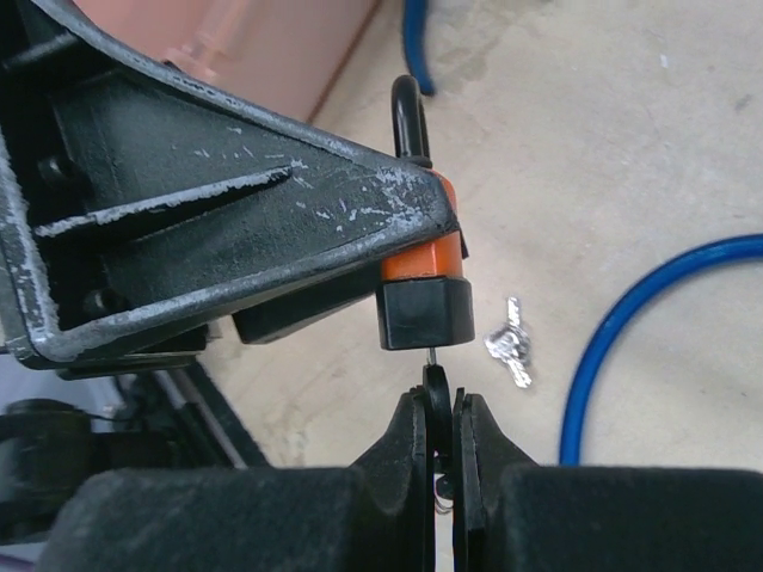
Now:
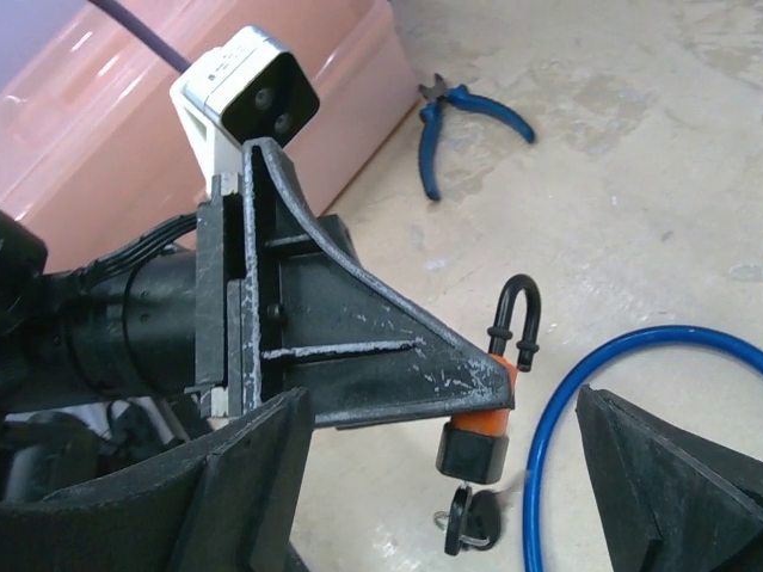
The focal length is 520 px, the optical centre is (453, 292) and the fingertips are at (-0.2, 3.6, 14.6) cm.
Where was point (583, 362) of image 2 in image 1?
[629, 293]
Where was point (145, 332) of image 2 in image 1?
out of view
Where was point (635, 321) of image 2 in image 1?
[700, 232]
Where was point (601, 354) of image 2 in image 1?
[653, 280]
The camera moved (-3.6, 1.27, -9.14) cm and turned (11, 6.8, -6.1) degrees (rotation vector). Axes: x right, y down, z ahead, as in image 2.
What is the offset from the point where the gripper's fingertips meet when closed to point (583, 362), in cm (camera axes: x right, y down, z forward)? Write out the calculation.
Match in image 1: (629, 293)
Lens distortion: small
Without the rotation = (629, 293) rotated by (-11, -6.8, 6.1) degrees = (559, 408)
Shift in y = 408 − 362 = 46 px
Pixels from centre = 408 − 292 = 116 px
Depth = (focal length × move down − pixels from centre × move ahead) / shift = (520 × 1.27 − 116 × (-9.14)) / 46 = (660.4 − (-1060.24)) / 46 = 1720.64 / 46 = 37.4 cm
Right of the camera = (x − centre x) × depth / focal length = (583 − 453) × 37.4 / 520 = 9.3 cm
Down from the camera = (y − centre y) × depth / focal length = (362 − 292) × 37.4 / 520 = 5.0 cm
Offset = (right, down, depth) − fingertips = (9.3, 5.0, 37.4) − (-0.2, 3.6, 14.6) = (9.5, 1.4, 22.8) cm
If I closed now, would that point be between the fingertips? no
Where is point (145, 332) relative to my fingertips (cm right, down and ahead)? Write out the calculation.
Match in image 1: out of view, so can't triangulate
Estimated depth ≈ 18.6 cm
Right of the camera = (x − centre x) × depth / focal length = (145 − 453) × 18.6 / 520 = -11.0 cm
Down from the camera = (y − centre y) × depth / focal length = (332 − 292) × 18.6 / 520 = 1.4 cm
Offset = (right, down, depth) − fingertips = (-11.0, 1.4, 18.6) − (-0.2, 3.6, 14.6) = (-10.8, -2.2, 4.0) cm
If I closed now, would that point be between the fingertips? no
